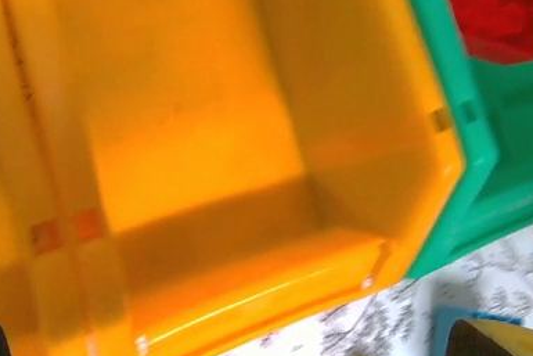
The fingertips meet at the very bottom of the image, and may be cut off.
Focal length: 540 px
Q1. How big a vertical shift, in the tool frame, aims the gripper at the red lego seen at x=496, y=7?
(A) up 2.7cm
(B) down 2.7cm
A1. A

Q2. Which way should the end effector shift to line up with the red lego seen at x=496, y=7, left or right?
(A) right
(B) left
A2. A

Q3. How far to go forward till I'm level with the red lego seen at x=496, y=7?
(A) 33.9cm
(B) 16.4cm
A3. B

